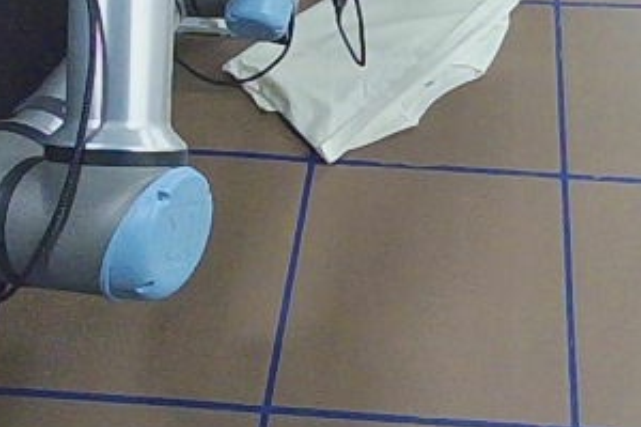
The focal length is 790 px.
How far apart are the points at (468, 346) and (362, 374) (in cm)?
14.8
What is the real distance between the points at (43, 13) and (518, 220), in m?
0.821
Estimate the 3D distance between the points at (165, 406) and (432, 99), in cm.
63.1
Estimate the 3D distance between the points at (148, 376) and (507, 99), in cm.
70.2
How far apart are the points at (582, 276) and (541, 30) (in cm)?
49.8
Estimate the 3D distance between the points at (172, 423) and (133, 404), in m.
0.060
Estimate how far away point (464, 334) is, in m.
1.080
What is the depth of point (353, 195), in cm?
121.3
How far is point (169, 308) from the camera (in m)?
1.100
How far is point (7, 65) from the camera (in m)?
1.164
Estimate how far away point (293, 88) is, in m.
1.297
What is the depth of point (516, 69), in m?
1.364
